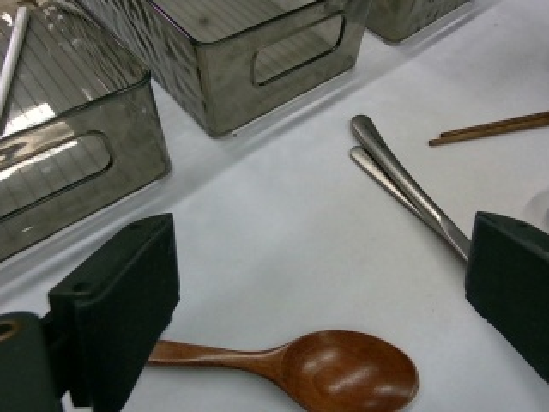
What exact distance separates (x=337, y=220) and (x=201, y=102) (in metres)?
0.118

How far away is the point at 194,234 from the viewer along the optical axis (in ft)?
0.752

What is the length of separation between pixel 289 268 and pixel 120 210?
0.364ft

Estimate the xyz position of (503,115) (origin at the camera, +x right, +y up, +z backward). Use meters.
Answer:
(0.191, 0.075, -0.298)

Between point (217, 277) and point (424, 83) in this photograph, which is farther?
point (424, 83)

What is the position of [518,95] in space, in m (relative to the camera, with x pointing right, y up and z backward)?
(0.214, 0.097, -0.313)

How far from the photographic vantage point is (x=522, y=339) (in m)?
0.077

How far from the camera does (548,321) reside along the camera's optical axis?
0.071 meters

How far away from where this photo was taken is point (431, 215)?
22.8 cm

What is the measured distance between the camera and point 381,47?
341mm

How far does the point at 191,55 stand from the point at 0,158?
0.111 metres

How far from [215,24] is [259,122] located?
0.128 meters

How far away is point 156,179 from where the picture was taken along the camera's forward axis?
0.808ft

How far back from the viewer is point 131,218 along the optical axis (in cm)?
23.3

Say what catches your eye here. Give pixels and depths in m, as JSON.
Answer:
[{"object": "glossy brown wooden spoon", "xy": [307, 366], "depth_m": 0.181}]

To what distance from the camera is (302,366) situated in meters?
0.181

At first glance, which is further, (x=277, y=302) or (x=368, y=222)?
(x=368, y=222)

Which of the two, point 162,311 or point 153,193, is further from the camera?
point 153,193
